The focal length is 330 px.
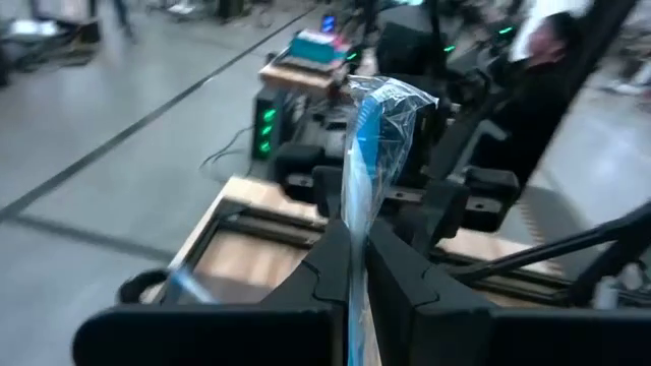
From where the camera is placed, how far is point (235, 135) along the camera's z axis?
2749mm

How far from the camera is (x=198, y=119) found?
2.853 m

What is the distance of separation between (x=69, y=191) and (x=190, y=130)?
101.0 cm

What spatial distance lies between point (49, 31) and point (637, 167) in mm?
6535

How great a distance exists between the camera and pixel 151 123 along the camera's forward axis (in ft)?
8.649

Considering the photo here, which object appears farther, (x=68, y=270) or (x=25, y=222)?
(x=25, y=222)

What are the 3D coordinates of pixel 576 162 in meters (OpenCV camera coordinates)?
(2.731, -0.259, 3.579)

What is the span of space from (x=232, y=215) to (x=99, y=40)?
443.7 centimetres

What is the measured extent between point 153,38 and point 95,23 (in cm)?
81.0

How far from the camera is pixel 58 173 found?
6.441 ft

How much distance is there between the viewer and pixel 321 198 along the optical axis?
0.857ft

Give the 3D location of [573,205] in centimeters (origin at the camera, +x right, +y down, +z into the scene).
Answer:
(211.9, 17.4, 281.2)

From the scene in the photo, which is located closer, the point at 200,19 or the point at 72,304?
the point at 72,304

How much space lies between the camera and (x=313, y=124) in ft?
9.103

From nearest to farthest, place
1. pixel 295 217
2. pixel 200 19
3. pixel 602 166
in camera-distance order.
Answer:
1. pixel 295 217
2. pixel 602 166
3. pixel 200 19

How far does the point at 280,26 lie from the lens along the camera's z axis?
5429 mm

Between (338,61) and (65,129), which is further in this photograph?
(65,129)

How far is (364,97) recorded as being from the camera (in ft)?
0.397

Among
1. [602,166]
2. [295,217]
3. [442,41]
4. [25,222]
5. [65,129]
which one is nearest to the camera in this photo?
[442,41]

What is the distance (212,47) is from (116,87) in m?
1.943

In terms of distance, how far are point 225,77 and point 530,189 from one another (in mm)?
3366

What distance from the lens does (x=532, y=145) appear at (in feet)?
5.994

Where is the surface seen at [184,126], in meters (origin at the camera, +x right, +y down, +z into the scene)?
(-1.181, -0.489, 2.713)
